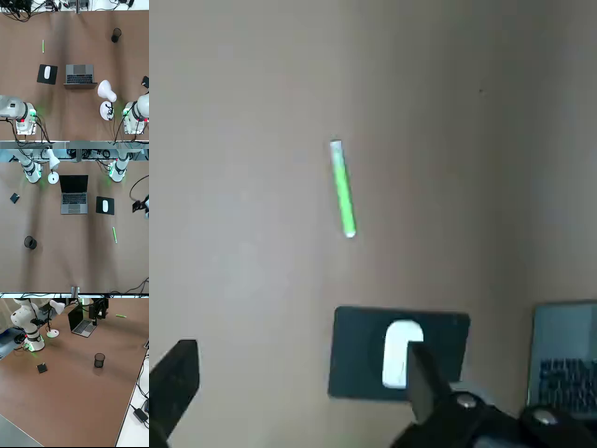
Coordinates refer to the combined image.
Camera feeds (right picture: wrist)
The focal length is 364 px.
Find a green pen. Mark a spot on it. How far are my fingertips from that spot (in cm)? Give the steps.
Where the fingertips would meet: pixel (305, 346), depth ~ 15.6 cm
Green pen: pixel (344, 188), depth ~ 49.8 cm
Forward = object depth - fingertip depth = 49.8 - 15.6 = 34.2 cm
Right of the fingertips ~ 3.6 cm
Down from the fingertips ~ -10.6 cm
Straight-line distance = sqrt(forward**2 + right**2 + down**2) = sqrt(34.2**2 + 3.6**2 + (-10.6)**2) = 36.0 cm
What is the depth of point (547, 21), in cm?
45.6
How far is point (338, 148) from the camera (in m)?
0.488
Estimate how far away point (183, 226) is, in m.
0.518
